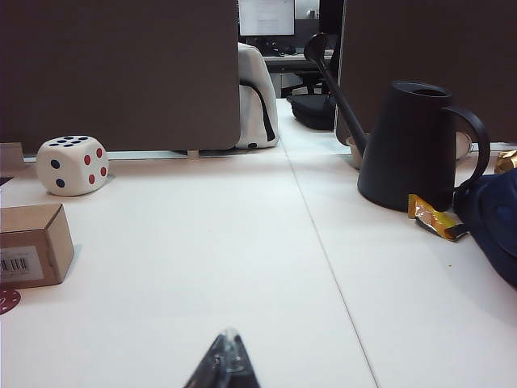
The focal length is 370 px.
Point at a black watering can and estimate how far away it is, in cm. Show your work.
Position in the image: (399, 167)
Edges: (358, 189), (407, 81)
Apparent size = sqrt((407 - 358)^2 + (189 - 81)^2) = 119 px
Actual size ≈ 17.9 cm
Depth = focal length * actual size / apparent size = 370 * 17.9 / 119 = 55.7 cm
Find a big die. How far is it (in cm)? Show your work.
Position in the image: (70, 162)
Edges: (72, 136), (72, 195)
Apparent size = 195 - 136 = 59 px
Actual size ≈ 10.0 cm
Depth = focal length * actual size / apparent size = 370 * 10.0 / 59 = 62.7 cm
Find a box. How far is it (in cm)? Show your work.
Position in the image: (36, 248)
Edges: (37, 205), (37, 286)
Apparent size = 286 - 205 = 81 px
Actual size ≈ 8.8 cm
Depth = focal length * actual size / apparent size = 370 * 8.8 / 81 = 40.2 cm
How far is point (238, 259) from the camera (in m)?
0.43
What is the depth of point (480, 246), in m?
0.46
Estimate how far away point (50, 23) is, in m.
0.64
